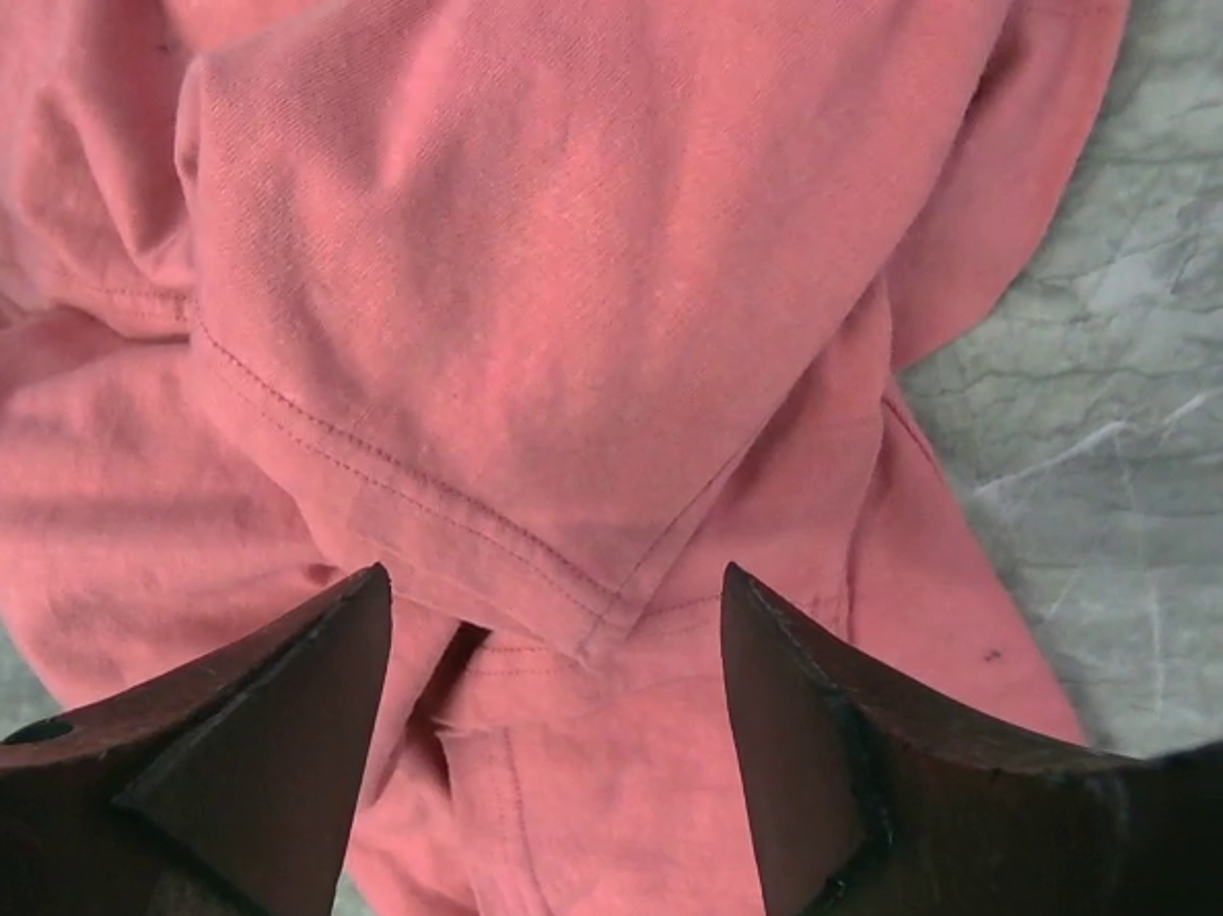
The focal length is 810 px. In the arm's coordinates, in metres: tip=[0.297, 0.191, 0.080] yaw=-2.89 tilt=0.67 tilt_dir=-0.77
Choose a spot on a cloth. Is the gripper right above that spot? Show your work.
Cloth: at (526, 303)
Going straight down, the gripper lands at: (611, 534)
Offset right in the image ≈ -0.012 m
Offset up in the image ≈ 0.051 m
Image right, in the arm's axes = (cos(yaw), sin(yaw)) = (cos(-2.89), sin(-2.89)) = (-0.969, -0.249)
Image up, in the arm's axes = (-sin(yaw), cos(yaw)) = (0.249, -0.969)
Move = offset right × image right + offset up × image up = -0.012 × (-0.969, -0.249) + 0.051 × (0.249, -0.969) = (0.024, -0.046) m
New position = tip + move = (0.297, 0.191) + (0.024, -0.046) = (0.321, 0.145) m
Length of the move = √(0.024² + (-0.046)²) = 0.052 m
Lined up (within 0.02 m)? 0.052 ≥ 0.02, so no
